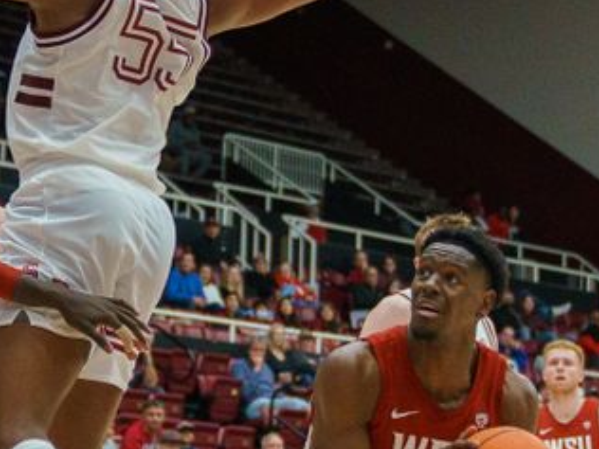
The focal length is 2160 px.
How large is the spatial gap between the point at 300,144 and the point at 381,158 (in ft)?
7.43

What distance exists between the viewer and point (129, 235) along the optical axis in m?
5.73

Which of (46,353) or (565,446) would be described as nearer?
(46,353)

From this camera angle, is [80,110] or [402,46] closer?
[80,110]

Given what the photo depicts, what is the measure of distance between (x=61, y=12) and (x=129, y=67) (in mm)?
240

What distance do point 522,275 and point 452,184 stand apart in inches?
158

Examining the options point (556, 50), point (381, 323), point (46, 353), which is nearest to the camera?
point (46, 353)

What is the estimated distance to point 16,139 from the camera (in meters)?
5.79

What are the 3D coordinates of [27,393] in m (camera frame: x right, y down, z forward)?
(-0.71, 0.44, 5.60)

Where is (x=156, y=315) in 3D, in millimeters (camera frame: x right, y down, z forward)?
(-1314, 836, 19774)

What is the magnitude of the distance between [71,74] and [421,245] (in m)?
1.29

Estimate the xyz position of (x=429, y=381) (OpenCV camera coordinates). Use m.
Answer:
(0.37, 0.45, 6.22)

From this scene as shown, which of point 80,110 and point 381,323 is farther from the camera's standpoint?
point 381,323

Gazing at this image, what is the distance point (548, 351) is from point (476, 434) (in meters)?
6.01

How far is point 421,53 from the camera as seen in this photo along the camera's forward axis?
33.7 meters

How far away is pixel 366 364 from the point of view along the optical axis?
6185mm

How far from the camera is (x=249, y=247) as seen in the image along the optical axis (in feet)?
85.1

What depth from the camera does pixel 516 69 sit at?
32919mm

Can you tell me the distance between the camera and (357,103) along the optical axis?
34.0 metres

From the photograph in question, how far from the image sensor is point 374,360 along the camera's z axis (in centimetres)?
621

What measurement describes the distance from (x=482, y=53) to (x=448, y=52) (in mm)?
604

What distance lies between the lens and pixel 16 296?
5.47 m

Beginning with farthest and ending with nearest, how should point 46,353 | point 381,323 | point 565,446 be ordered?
point 565,446, point 381,323, point 46,353
